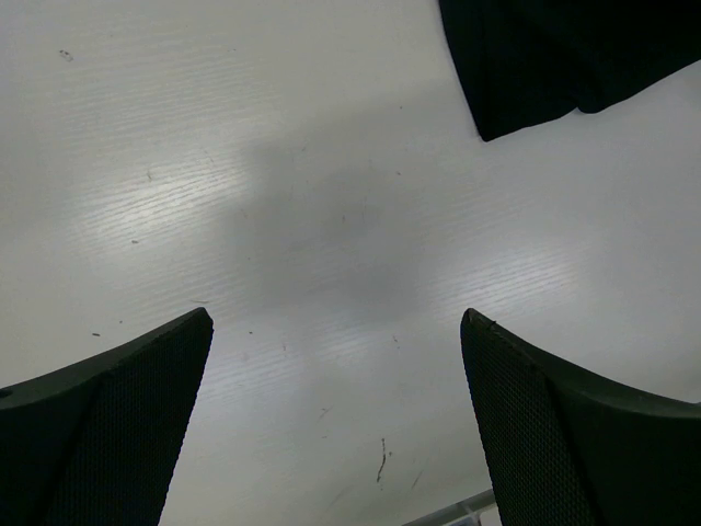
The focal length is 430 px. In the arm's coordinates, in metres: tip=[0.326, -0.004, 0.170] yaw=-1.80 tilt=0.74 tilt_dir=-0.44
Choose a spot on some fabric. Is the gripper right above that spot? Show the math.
Fabric: pixel (533, 60)
Spot straight below the gripper: (299, 254)
Gap right in the image ≈ 0.164 m
Gap up in the image ≈ 0.137 m
Image right, in the arm's axes = (cos(yaw), sin(yaw)) = (cos(-1.80), sin(-1.80)) = (-0.227, -0.974)
Image up, in the arm's axes = (-sin(yaw), cos(yaw)) = (0.974, -0.227)
Move = gap right × image right + gap up × image up = 0.164 × (-0.227, -0.974) + 0.137 × (0.974, -0.227) = (0.096, -0.191) m
Goal = tip + move = (0.326, -0.004) + (0.096, -0.191) = (0.422, -0.195) m
Length of the move = √(0.096² + (-0.191)²) = 0.214 m
Lined up (within 0.02 m)? 0.214 ≥ 0.02, so no
